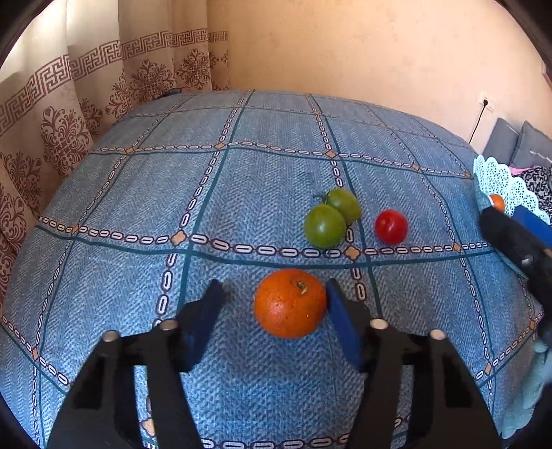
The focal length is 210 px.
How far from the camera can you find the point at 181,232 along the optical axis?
0.145 metres

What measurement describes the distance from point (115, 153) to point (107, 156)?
13 mm

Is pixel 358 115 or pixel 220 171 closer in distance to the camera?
pixel 220 171

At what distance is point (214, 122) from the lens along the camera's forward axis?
26.2 centimetres

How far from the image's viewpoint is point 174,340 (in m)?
0.068

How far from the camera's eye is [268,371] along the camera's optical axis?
0.315ft

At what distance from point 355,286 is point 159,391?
128mm

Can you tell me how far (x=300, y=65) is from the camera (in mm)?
783

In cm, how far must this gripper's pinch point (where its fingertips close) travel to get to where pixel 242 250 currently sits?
3.2

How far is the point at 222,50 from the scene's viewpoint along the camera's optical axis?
69.1cm

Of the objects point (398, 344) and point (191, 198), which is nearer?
point (398, 344)

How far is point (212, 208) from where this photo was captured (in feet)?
0.533

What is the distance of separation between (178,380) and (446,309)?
0.598 feet

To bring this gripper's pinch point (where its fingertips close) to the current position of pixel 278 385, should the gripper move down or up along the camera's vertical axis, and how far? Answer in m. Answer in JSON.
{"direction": "down", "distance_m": 0.050}

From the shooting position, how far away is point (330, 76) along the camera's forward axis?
81.0cm

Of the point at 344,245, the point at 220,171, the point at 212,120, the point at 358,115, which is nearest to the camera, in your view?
the point at 344,245

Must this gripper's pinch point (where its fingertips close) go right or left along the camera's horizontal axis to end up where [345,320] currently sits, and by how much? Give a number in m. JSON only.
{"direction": "right", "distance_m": 0.032}

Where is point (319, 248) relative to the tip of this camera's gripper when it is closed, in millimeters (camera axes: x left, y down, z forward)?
(-34, -20, 21)

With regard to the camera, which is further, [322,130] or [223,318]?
[322,130]

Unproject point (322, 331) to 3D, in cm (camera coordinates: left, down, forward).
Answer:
(-2.9, 6.2, 11.3)

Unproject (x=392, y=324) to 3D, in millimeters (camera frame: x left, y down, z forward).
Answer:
(-79, 64, 115)

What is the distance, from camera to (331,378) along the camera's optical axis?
0.312ft

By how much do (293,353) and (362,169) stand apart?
199 millimetres

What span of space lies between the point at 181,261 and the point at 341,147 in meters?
0.220

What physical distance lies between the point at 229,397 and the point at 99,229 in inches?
6.70

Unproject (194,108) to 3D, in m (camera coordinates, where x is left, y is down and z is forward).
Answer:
(0.133, -0.202, 0.301)

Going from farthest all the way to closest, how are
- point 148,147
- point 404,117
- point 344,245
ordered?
1. point 404,117
2. point 148,147
3. point 344,245
